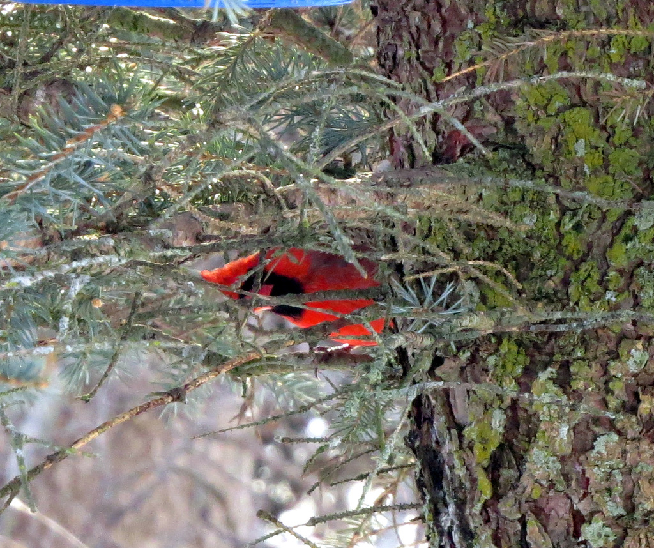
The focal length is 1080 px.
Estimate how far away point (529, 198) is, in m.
0.64
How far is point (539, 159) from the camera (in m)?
0.64
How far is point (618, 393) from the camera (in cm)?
62.7
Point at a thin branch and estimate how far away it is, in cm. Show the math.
Position in the image: (116, 350)
Endpoints: (87, 402), (140, 292)
Span in pixels = sqrt((140 - 87)^2 + (402 - 292)^2) = 122 px
Actual span ≈ 6.8 cm
Depth = focal length * actual span / span in pixels = 1080 * 6.8 / 122 = 60.2 cm
